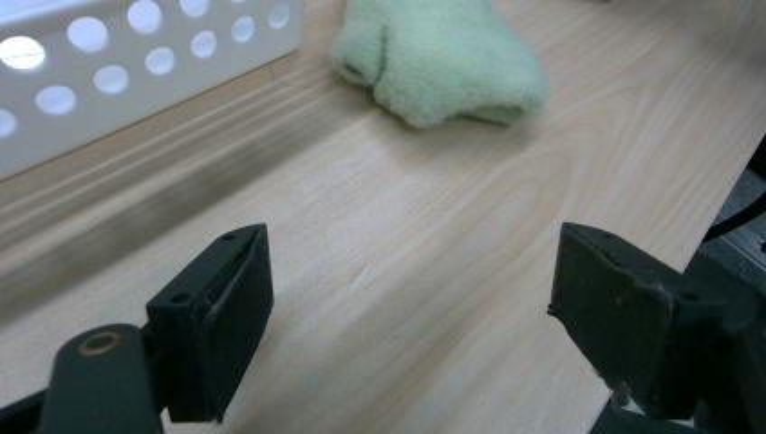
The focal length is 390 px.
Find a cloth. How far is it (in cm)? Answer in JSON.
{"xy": [439, 58], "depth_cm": 13.9}
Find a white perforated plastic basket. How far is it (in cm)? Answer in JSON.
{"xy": [107, 58], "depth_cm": 10.8}
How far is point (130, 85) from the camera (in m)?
0.12
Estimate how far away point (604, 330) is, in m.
0.08
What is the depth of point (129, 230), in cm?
11.6
